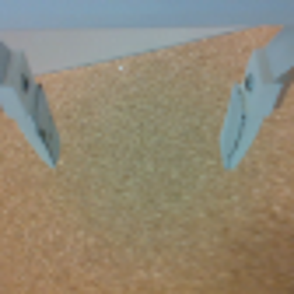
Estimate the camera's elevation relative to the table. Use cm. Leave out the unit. 31.1
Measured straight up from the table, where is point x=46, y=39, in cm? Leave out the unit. 4.9
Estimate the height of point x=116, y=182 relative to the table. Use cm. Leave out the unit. 0.0
